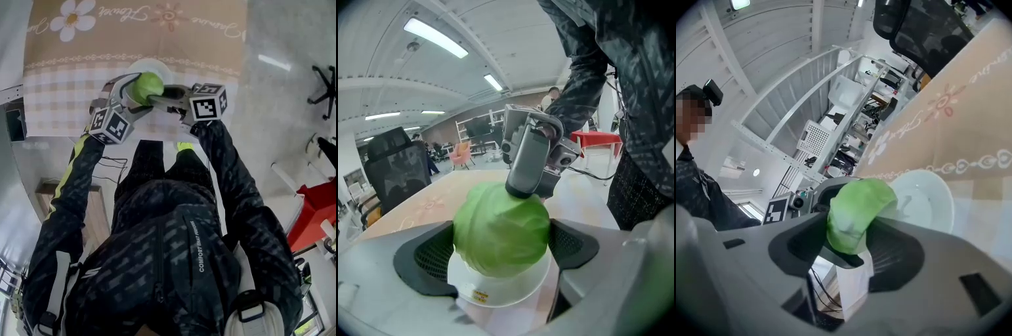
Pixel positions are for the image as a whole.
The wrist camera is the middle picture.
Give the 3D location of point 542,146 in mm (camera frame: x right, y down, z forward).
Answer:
(37, -22, 96)

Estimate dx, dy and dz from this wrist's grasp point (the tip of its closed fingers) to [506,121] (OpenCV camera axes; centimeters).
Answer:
(0.3, -13.1, 4.3)

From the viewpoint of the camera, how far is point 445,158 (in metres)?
4.919

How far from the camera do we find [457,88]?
111.98 inches

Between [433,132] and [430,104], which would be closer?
[430,104]

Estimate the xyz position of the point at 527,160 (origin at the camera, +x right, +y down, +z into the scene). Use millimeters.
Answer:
(20, -7, 90)

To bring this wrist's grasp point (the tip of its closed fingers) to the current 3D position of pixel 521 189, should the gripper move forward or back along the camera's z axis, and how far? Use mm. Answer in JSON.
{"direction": "back", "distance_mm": 27}

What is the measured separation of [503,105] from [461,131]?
2.394 meters

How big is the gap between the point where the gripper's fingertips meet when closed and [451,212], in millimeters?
166

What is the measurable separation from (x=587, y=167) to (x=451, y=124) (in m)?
5.827

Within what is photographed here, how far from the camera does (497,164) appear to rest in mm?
3280

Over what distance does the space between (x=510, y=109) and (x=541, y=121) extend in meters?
0.048

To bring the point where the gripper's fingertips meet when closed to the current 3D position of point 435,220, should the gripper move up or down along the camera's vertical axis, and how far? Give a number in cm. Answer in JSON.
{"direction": "down", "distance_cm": 6.5}

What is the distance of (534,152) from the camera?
9.3 cm

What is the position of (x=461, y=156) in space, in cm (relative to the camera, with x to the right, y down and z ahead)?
(-147.3, -38.4, 303.9)

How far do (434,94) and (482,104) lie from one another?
2.201m

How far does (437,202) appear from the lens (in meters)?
0.243

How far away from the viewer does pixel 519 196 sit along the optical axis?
0.082 m

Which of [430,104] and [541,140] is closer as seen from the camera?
[541,140]

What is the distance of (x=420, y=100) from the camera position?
2.540 metres

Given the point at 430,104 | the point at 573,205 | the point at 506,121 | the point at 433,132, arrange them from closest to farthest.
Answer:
the point at 506,121
the point at 573,205
the point at 430,104
the point at 433,132

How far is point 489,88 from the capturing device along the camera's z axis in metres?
3.378

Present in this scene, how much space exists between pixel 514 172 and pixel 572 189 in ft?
0.728

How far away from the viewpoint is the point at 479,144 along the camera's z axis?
466.0 centimetres

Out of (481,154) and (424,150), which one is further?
(481,154)

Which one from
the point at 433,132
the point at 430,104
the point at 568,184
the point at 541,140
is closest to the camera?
the point at 541,140

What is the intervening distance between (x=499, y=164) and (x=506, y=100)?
3120 mm
